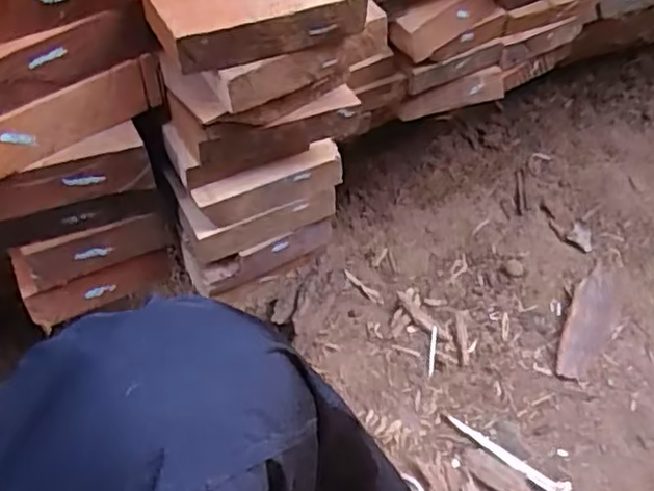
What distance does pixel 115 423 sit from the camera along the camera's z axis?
0.886 feet

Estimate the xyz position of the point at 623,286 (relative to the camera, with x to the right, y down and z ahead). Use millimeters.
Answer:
(383, 51, 945)

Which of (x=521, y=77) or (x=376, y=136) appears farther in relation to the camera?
(x=376, y=136)

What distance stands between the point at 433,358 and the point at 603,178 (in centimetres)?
40.5

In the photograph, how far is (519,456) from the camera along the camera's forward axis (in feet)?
2.551

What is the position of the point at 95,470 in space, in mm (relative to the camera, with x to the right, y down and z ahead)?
(-91, 87, 271)

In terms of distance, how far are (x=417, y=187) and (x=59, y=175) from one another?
58.8 centimetres

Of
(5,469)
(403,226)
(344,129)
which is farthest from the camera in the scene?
(403,226)

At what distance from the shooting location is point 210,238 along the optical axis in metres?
0.534

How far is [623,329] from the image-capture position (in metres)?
0.899

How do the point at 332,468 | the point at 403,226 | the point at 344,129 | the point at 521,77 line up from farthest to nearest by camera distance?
the point at 403,226
the point at 521,77
the point at 344,129
the point at 332,468

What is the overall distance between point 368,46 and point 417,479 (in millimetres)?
476

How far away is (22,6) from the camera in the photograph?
1.268 ft

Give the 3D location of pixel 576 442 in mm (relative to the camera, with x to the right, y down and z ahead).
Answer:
(268, 211, 794)

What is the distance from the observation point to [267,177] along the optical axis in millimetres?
525

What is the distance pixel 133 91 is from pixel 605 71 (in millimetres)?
883

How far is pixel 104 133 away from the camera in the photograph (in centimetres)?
47.1

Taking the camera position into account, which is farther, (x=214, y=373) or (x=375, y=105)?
(x=375, y=105)

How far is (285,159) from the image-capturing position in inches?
20.99

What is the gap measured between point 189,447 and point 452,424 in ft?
1.917

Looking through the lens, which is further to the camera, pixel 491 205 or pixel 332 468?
pixel 491 205

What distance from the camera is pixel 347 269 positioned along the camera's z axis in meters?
0.875

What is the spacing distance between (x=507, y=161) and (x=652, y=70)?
33.4 centimetres
